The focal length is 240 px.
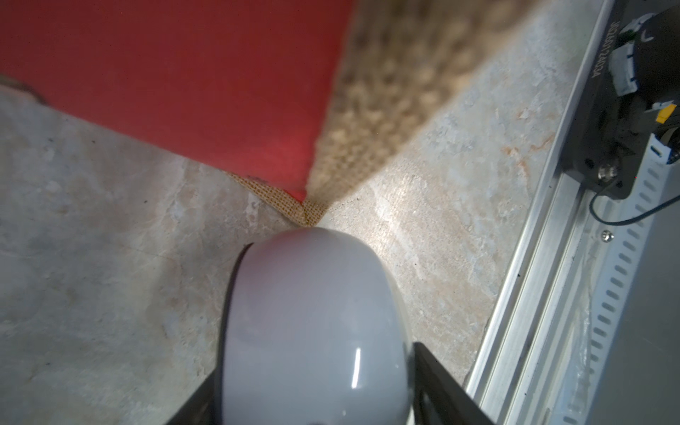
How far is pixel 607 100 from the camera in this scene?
0.193 m

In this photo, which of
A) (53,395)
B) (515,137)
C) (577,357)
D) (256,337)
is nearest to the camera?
(256,337)

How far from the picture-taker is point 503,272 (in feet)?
0.623

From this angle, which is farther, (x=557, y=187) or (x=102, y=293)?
(x=557, y=187)

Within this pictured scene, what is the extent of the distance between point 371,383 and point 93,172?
170 millimetres

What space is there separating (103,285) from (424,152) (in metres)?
0.212

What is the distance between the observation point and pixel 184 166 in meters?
0.139

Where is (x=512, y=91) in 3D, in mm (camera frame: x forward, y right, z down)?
(185, 138, -91)

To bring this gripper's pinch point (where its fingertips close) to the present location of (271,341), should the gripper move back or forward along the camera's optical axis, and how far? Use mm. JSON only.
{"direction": "back", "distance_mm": 33}

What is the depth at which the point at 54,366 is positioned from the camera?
130 mm

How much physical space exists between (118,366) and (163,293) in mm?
45

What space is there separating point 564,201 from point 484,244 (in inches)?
3.36

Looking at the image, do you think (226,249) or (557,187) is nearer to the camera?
(226,249)

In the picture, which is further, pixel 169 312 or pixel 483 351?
pixel 483 351

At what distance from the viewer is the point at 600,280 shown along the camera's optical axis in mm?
209

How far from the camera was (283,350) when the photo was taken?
0.061 m

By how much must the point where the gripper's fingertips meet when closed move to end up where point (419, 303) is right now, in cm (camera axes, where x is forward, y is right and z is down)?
(7.9, 6.1, 0.9)

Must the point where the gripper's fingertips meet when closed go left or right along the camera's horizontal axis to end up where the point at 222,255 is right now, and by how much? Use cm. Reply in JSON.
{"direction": "left", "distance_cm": 6.9}

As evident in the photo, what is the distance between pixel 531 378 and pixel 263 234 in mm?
245

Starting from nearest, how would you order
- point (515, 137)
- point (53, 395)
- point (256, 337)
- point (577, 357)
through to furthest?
1. point (256, 337)
2. point (53, 395)
3. point (515, 137)
4. point (577, 357)

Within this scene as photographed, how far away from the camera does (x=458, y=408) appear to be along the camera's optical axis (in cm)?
6.2

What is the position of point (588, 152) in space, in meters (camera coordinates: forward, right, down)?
(0.192, 0.204, -0.048)

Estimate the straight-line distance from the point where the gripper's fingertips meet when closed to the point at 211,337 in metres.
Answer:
0.092

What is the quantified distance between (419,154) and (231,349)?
0.157m

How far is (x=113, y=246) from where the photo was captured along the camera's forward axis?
13.3 centimetres

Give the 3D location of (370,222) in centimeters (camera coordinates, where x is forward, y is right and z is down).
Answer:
(16.4, 2.4, 0.4)

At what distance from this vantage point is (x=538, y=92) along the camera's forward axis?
19.1 cm
